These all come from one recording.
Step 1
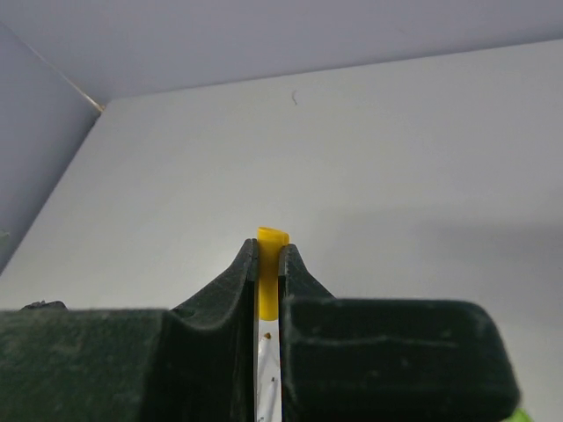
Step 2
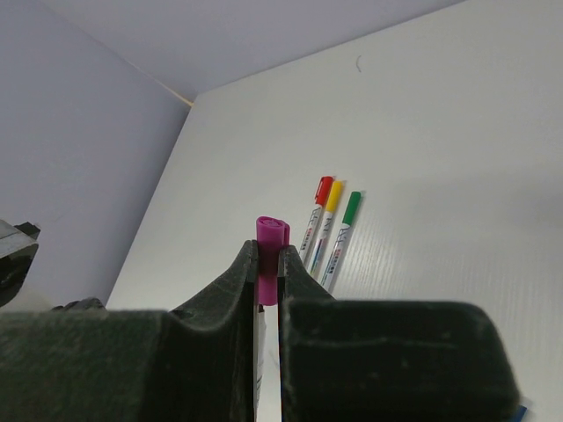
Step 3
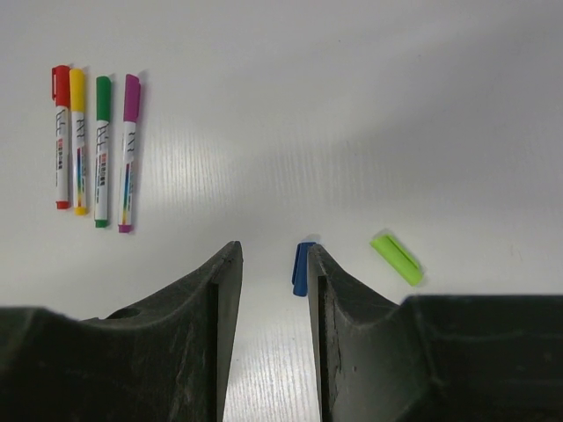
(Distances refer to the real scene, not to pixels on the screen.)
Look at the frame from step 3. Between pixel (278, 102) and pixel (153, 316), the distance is 23 centimeters.
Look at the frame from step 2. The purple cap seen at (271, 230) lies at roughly 14 centimeters from the camera.
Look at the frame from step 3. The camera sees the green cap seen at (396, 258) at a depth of 24 centimeters.
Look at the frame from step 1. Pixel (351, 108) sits 52 centimeters from the camera.
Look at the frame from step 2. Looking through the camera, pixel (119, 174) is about 79 centimeters away.
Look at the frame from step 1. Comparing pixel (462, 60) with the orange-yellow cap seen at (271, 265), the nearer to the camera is the orange-yellow cap seen at (271, 265).
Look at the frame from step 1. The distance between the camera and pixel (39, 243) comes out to 62 centimeters.
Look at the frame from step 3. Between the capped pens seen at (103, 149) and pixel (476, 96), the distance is 31 centimeters.
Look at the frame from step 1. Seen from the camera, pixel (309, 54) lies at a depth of 57 centimeters.
